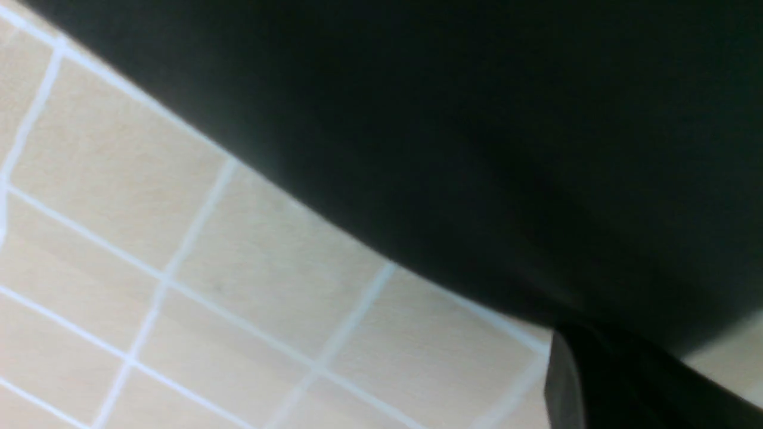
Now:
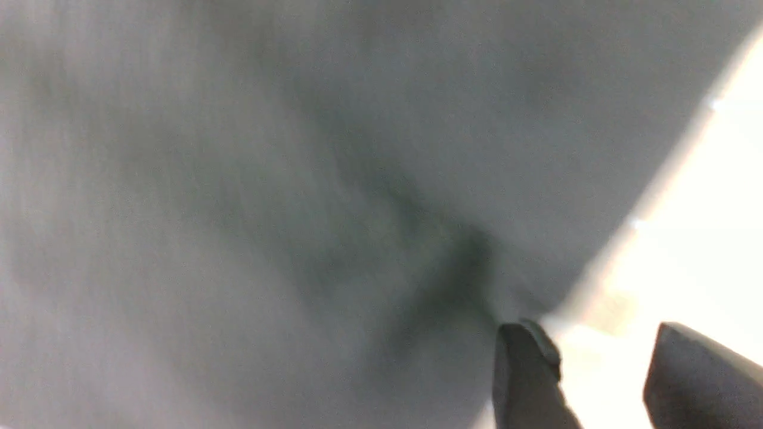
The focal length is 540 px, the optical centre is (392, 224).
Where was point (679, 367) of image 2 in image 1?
on the gripper
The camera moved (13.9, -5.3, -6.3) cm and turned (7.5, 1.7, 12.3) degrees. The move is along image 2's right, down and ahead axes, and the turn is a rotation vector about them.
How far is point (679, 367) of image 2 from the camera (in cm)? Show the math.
Match in image 1: it moves with the camera, so can't triangulate
Depth by eye: about 9.8 cm
